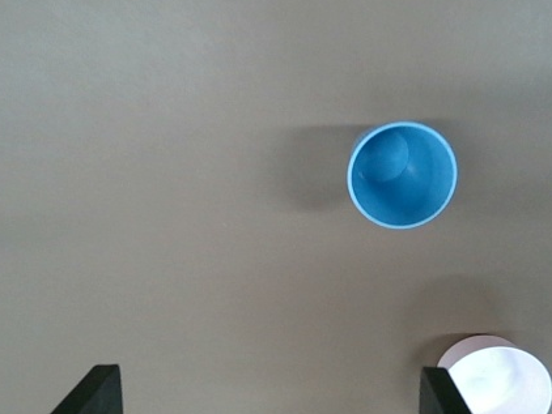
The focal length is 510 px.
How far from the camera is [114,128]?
1.583 ft

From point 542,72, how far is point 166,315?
436mm

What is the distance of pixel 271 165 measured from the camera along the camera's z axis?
0.48 m

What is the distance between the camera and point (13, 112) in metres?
0.48

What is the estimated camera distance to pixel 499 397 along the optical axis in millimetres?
522

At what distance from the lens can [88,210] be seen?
19.91 inches

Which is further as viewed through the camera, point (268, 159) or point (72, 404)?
point (268, 159)

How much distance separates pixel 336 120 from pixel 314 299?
0.602ft

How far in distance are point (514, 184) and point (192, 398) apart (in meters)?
0.41

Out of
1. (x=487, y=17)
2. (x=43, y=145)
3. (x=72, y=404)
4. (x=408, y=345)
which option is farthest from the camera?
(x=408, y=345)

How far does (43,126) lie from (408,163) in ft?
1.12

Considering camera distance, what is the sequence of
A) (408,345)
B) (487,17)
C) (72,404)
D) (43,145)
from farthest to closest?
(408,345)
(43,145)
(487,17)
(72,404)

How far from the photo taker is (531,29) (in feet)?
1.44

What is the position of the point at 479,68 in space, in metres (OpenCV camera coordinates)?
(0.185, -0.127, 0.451)

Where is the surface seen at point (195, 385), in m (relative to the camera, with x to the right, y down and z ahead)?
(-0.087, 0.195, 0.555)

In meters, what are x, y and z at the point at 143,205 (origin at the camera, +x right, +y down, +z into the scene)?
(-0.129, -0.001, 0.502)

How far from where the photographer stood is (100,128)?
0.48 m

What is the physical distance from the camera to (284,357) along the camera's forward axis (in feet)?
1.77

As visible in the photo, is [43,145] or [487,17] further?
[43,145]

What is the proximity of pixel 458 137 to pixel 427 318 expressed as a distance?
0.620ft

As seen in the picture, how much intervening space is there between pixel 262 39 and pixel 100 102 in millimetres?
161

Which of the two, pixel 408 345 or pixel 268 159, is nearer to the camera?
pixel 268 159

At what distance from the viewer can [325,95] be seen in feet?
1.52
